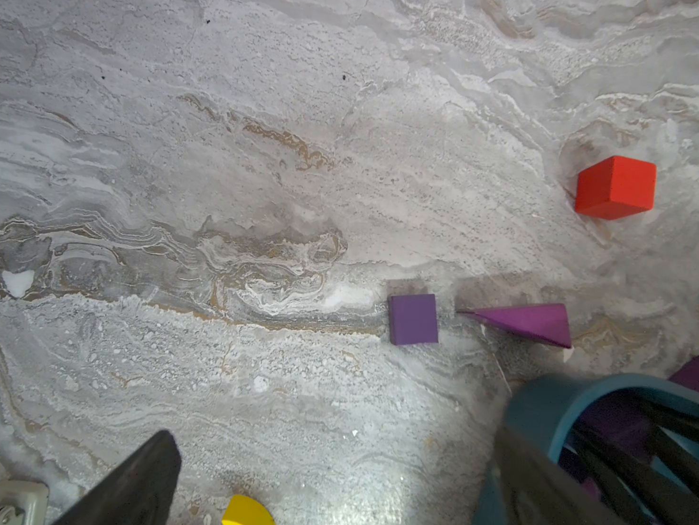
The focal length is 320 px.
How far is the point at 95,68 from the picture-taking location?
22.4 cm

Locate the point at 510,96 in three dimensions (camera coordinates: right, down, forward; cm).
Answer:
(12.1, -11.7, 24.5)

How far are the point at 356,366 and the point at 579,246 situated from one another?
17.9 centimetres

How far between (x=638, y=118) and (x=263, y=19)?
293 millimetres

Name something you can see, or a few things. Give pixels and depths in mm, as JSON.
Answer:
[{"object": "cube", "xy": [413, 319], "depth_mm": 208}]

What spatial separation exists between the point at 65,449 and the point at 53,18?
0.286 metres

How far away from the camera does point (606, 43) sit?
0.256 meters

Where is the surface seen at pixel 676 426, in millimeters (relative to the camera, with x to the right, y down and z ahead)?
(175, 82, 179)

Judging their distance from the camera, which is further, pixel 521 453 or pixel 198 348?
pixel 198 348

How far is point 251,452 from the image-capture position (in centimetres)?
20.6

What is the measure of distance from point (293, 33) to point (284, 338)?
8.32 inches

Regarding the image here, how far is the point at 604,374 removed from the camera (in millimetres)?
229

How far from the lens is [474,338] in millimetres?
225

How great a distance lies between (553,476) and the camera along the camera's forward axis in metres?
0.074

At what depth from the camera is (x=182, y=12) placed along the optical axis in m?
0.233

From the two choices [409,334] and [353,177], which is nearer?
[409,334]

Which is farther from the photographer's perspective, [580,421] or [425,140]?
[425,140]

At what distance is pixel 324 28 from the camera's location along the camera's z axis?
240 millimetres
